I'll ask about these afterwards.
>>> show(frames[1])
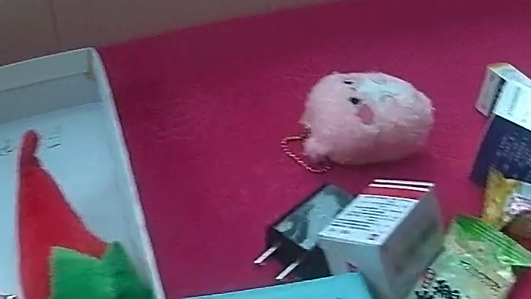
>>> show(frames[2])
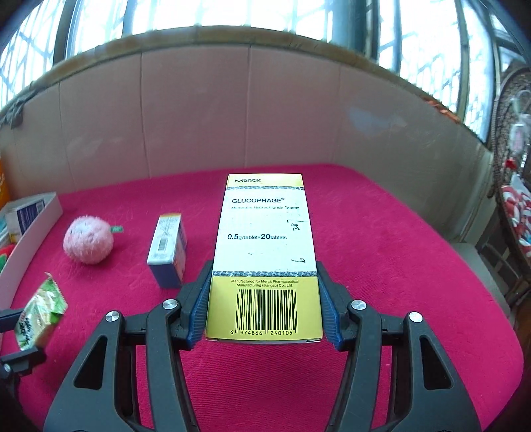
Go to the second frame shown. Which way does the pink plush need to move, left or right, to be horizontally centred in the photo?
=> right
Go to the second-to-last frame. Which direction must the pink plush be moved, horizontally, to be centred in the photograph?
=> left
